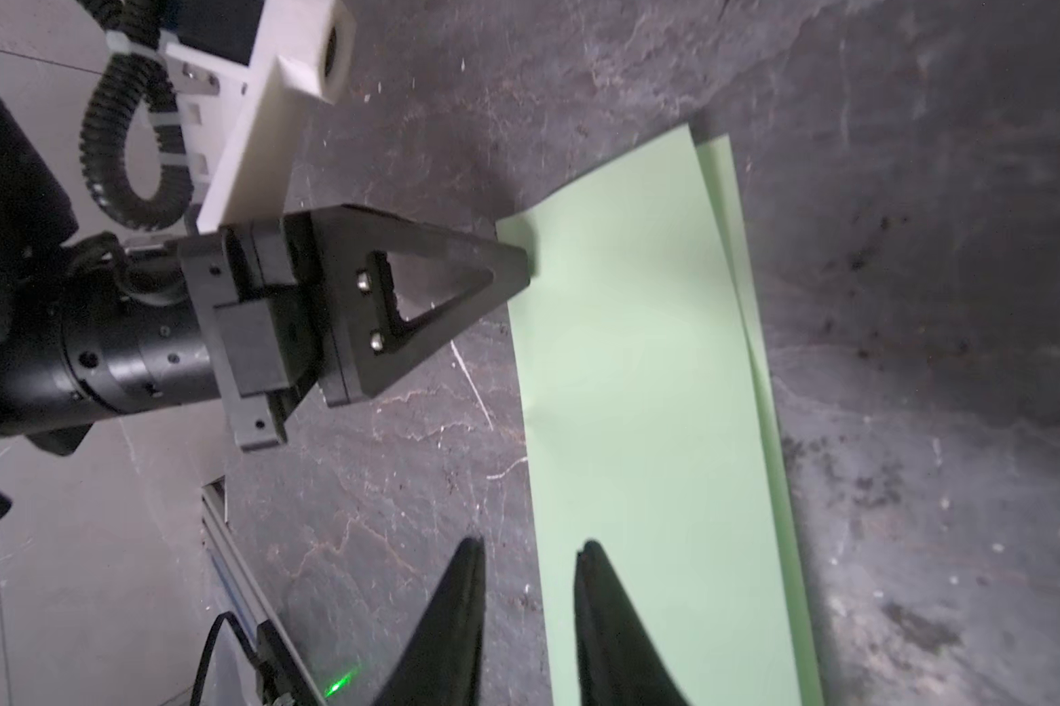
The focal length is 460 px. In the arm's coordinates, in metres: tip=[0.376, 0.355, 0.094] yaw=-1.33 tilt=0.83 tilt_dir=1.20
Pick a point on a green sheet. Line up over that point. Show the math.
Green sheet: at (636, 331)
Where the gripper would land: (683, 452)
Gap right in the picture ≈ -0.016 m
Gap up in the picture ≈ 0.038 m
Picture right, in the arm's axes = (cos(yaw), sin(yaw)) = (cos(-1.33), sin(-1.33)) = (0.238, -0.971)
Picture up, in the arm's axes = (-sin(yaw), cos(yaw)) = (0.971, 0.238)
Move = gap right × picture right + gap up × picture up = -0.016 × (0.238, -0.971) + 0.038 × (0.971, 0.238) = (0.033, 0.025) m
Target = tip + move = (0.376, 0.355) + (0.033, 0.025) = (0.409, 0.380) m
Distance to move = √(0.033² + 0.025²) = 0.041 m
Lined up before the move (within 0.02 m)? 0.041 ≥ 0.02, so no
